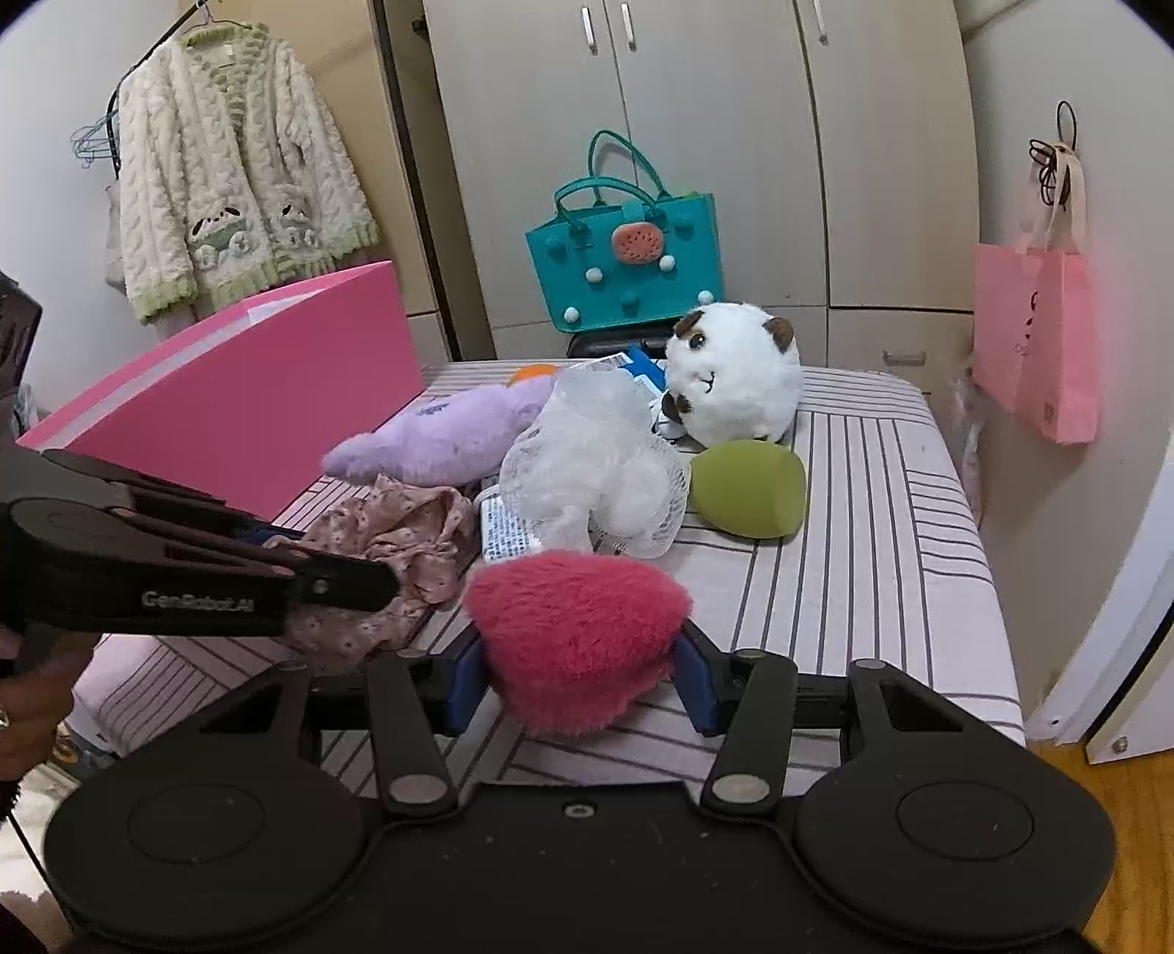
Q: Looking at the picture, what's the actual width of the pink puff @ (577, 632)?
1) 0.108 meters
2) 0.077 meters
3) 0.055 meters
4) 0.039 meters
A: 3)
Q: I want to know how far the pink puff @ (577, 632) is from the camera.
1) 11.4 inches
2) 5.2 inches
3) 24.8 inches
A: 2)
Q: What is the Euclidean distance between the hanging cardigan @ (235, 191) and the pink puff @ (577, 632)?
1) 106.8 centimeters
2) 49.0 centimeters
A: 1)
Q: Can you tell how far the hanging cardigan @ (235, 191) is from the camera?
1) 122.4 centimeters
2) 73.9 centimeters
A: 2)
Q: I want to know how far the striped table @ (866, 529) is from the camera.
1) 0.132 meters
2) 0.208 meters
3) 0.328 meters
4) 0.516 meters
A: 2)
